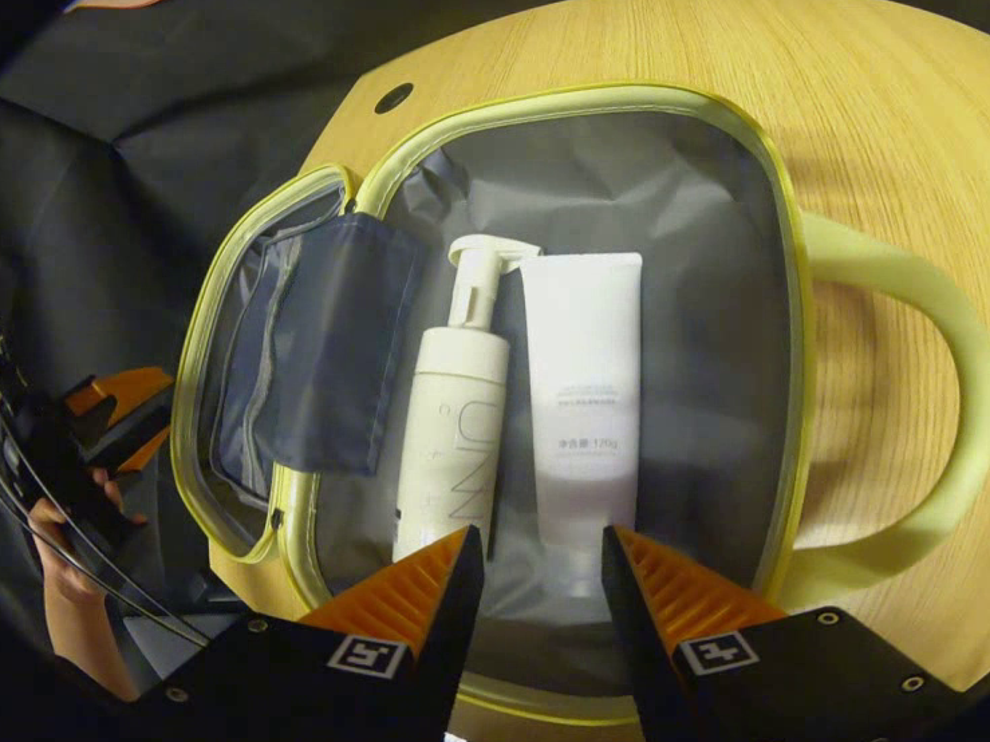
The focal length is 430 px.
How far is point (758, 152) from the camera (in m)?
0.127
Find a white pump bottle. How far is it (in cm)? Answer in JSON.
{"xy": [452, 439], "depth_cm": 16.3}
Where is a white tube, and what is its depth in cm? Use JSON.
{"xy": [583, 285], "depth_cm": 17.3}
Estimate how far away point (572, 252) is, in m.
0.205
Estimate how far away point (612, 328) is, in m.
0.170
